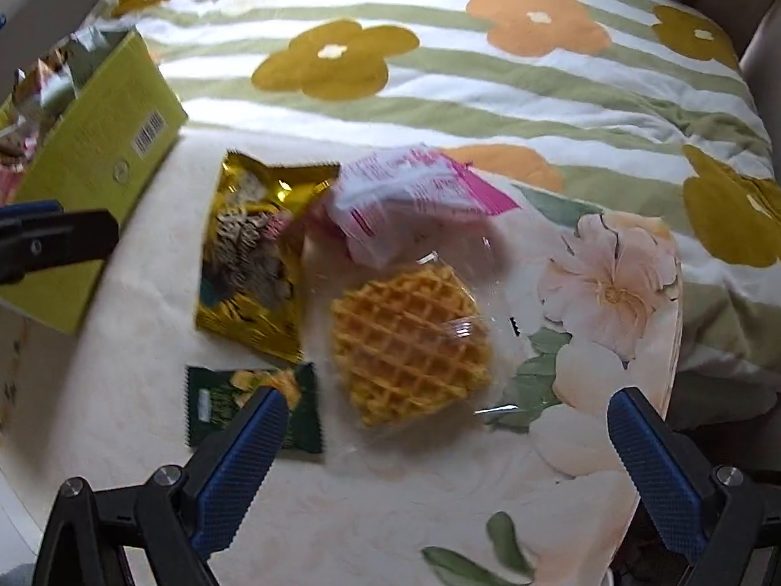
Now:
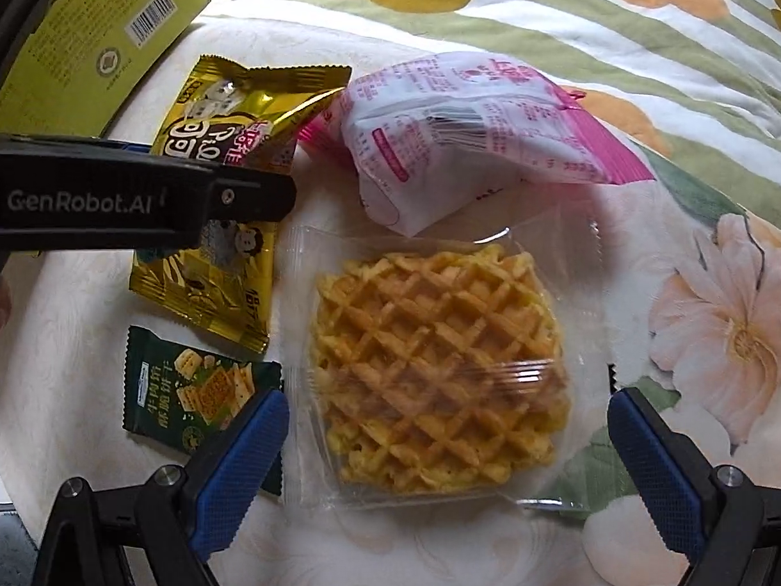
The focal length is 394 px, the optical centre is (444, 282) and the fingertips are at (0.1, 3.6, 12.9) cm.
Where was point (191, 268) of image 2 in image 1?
[244, 309]
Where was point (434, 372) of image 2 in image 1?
[408, 339]
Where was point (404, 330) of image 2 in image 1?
[386, 319]
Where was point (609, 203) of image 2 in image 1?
[497, 227]
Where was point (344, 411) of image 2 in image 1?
[359, 374]
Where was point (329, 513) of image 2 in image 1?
[357, 458]
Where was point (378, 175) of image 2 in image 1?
[358, 235]
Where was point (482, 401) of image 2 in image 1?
[438, 350]
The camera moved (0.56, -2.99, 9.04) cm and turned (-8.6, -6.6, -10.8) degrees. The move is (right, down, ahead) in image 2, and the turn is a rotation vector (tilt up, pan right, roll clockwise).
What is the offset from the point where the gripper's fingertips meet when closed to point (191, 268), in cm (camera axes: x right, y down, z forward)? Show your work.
Match in image 1: (244, 309)
Lens distortion: too large to triangulate
Estimated depth ≈ 13.8 cm
Right of the camera ≈ -10.5 cm
Down from the camera ≈ -0.6 cm
Offset = (right, down, depth) - fingertips = (-10.5, -0.6, 13.8) - (0.1, 3.6, 12.9) = (-10.6, -4.2, 0.9) cm
Between the fingers? no
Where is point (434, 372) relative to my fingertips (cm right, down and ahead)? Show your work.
Match in image 1: (408, 339)
Lens distortion: small
With the camera's turn undone = (408, 339) rotated by (8.6, 6.6, 10.8) degrees = (449, 276)
Disparity in y = 276 - 372 = -96 px
Pixels from centre = 276 - 282 = -6 px
Depth = (focal length · move down - pixels from centre · move ahead) / disparity = (394 · (-2.99) - (-6) · 9.04) / (-96) = (-1178.06 - (-54.24)) / (-96) = -1123.82 / (-96) = 11.7 cm
Right of the camera = (x - centre x) · depth / focal length = (434 - 444) · 11.7 / 394 = -0.3 cm
Down from the camera = (y - centre y) · depth / focal length = (372 - 282) · 11.7 / 394 = 2.7 cm
Offset = (right, down, depth) - fingertips = (-0.3, 2.7, 11.7) - (0.1, 3.6, 12.9) = (-0.4, -0.9, -1.2) cm
Between the fingers? maybe
